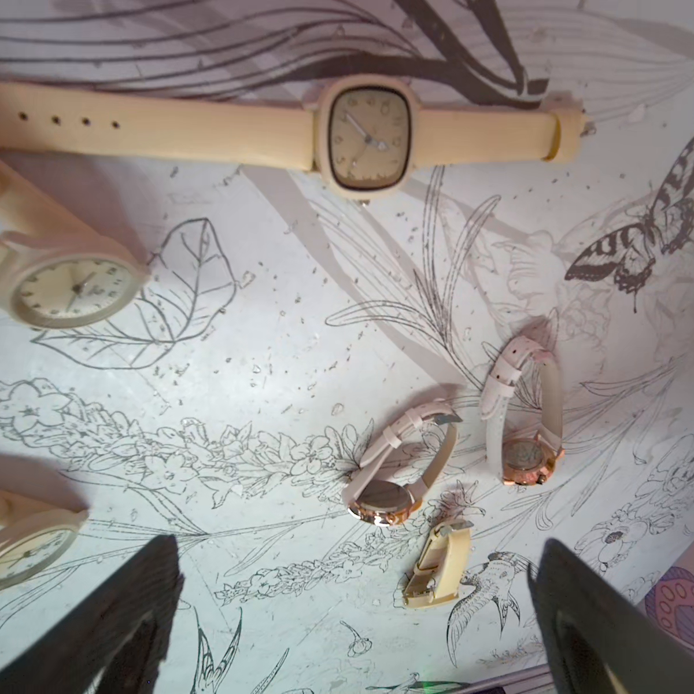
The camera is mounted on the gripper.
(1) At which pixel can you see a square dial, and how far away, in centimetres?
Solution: x=365, y=136, 12.5cm
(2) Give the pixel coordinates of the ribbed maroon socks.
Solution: I can't spot any ribbed maroon socks.
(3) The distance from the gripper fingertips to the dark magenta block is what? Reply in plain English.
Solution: No dark magenta block in view, so I can't say.
